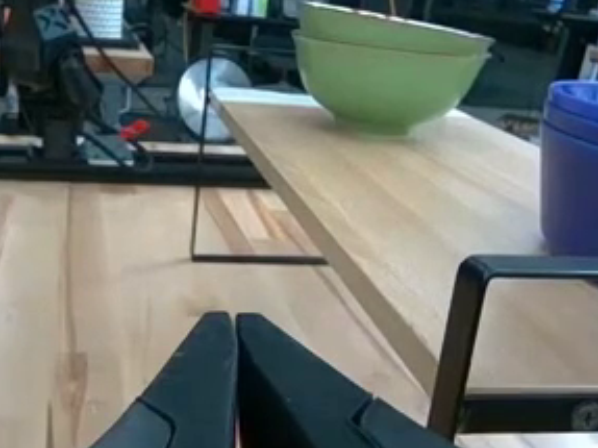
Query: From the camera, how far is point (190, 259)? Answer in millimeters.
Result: Point (190, 259) sits about 576 millimeters away.
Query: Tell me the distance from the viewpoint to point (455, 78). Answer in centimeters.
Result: The depth is 42.2 centimeters.
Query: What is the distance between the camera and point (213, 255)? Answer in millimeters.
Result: The depth is 592 millimeters.
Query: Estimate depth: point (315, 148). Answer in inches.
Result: Close to 15.3 inches.
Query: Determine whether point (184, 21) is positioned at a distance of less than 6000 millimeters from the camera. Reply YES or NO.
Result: YES
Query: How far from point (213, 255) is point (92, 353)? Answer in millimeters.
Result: Around 192 millimeters, point to point.
